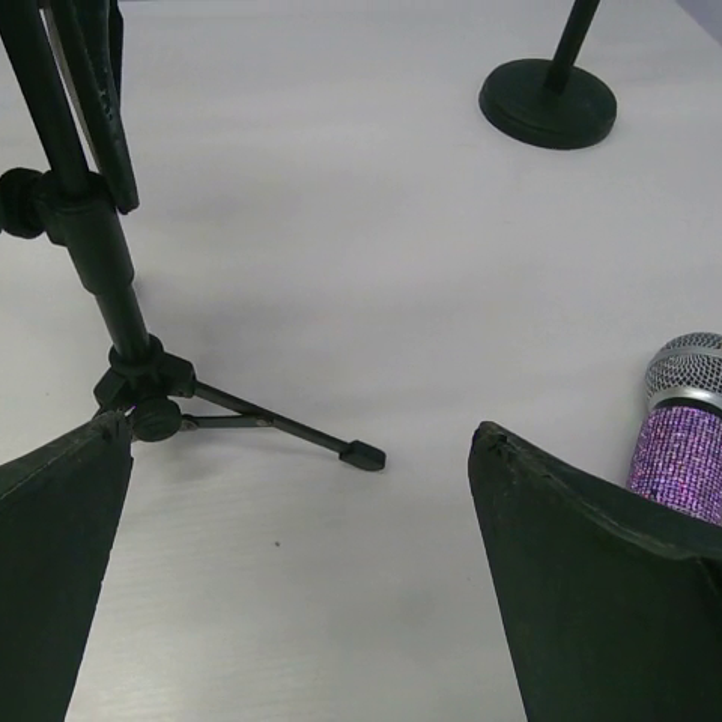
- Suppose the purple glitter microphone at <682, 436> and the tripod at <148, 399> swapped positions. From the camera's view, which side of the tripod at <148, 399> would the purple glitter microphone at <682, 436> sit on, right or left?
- Left.
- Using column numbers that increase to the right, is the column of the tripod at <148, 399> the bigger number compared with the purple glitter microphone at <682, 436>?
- No.
